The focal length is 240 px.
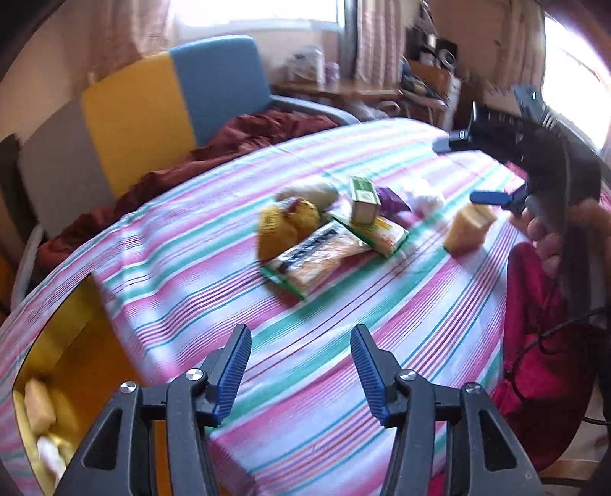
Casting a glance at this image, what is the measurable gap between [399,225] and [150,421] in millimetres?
319

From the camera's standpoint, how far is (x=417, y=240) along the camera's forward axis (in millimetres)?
274

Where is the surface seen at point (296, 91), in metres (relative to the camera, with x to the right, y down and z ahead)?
(-0.019, -0.858, 0.925)

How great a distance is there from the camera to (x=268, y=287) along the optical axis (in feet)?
0.779

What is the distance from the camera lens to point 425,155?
17.33 inches

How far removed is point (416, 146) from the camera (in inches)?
18.43

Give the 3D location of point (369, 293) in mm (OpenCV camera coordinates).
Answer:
(70, 28, 229)

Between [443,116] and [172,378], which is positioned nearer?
[172,378]

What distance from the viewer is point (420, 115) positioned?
1445 millimetres

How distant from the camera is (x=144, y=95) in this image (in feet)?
1.755

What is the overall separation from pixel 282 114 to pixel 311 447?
0.804 m

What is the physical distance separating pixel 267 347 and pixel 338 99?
100.6 centimetres

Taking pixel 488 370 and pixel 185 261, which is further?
pixel 185 261

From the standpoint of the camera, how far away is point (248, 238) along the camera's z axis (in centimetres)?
28.5

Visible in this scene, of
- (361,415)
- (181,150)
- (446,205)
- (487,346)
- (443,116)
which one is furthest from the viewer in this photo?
(443,116)

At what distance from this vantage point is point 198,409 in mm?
61

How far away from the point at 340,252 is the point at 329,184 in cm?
11.1

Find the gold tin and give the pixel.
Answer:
(65, 366)
